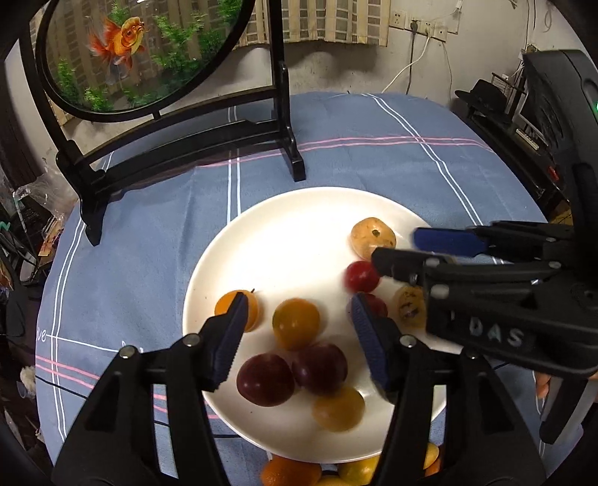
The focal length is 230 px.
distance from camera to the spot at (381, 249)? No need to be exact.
approximately 13 cm

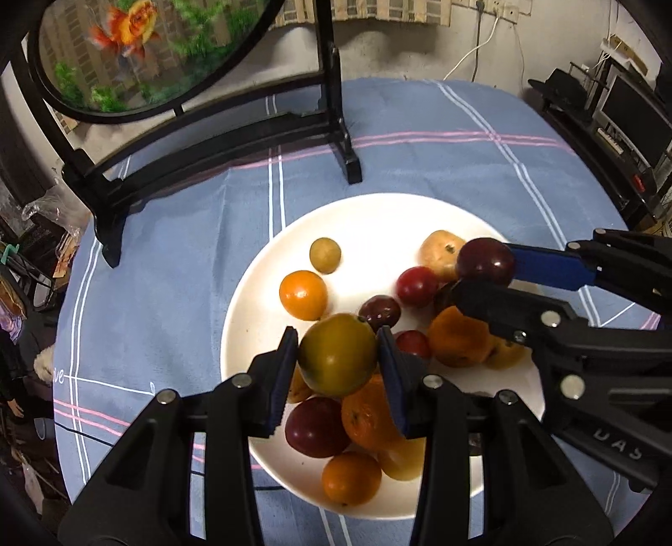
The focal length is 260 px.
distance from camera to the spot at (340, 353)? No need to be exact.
approximately 10 cm

